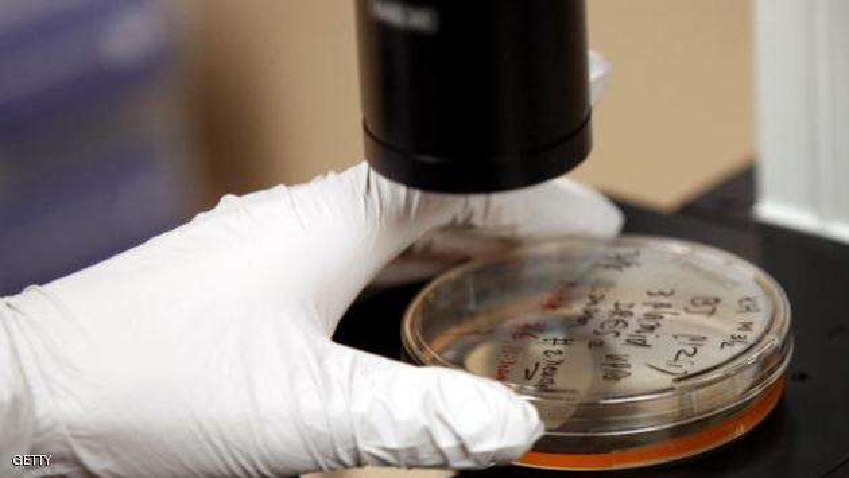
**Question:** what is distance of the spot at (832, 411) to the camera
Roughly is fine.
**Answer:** 50cm

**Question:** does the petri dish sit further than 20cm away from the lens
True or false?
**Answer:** true

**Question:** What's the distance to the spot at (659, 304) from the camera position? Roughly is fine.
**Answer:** 52cm

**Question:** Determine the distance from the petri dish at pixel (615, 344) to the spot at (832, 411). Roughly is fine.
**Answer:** 5cm

